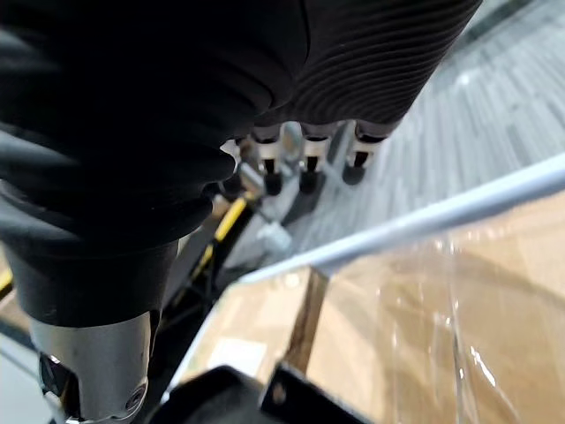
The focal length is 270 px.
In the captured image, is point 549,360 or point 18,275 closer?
point 18,275

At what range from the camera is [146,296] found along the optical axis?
63mm

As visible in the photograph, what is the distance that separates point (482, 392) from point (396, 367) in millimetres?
35

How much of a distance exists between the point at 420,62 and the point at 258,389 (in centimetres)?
12.2

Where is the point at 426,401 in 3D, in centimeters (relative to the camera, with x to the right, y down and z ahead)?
(5.8, 6.9, 10.5)

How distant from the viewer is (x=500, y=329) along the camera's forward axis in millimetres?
101

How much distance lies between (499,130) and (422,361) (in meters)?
1.072

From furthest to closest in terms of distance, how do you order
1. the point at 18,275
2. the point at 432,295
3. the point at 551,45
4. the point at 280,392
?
the point at 551,45 → the point at 432,295 → the point at 280,392 → the point at 18,275

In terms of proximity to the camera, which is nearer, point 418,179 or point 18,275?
point 18,275

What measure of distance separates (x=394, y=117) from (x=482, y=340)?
0.091 meters

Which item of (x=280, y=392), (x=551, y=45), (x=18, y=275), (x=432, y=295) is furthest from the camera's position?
(x=551, y=45)

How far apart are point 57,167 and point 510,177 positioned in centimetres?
19.5

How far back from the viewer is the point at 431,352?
0.115 meters

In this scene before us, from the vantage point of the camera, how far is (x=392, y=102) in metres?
0.077

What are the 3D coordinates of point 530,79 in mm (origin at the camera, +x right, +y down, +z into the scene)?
(878, -501, 916)

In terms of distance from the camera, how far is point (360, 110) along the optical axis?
81mm

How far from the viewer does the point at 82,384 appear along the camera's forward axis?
64 mm

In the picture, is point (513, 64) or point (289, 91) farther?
point (513, 64)

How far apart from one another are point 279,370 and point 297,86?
0.089m

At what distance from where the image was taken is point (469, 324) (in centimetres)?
11.0

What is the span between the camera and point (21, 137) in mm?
43

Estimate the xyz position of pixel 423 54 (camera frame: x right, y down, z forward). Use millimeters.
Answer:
(33, -38, 60)

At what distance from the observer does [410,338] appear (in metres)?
0.126
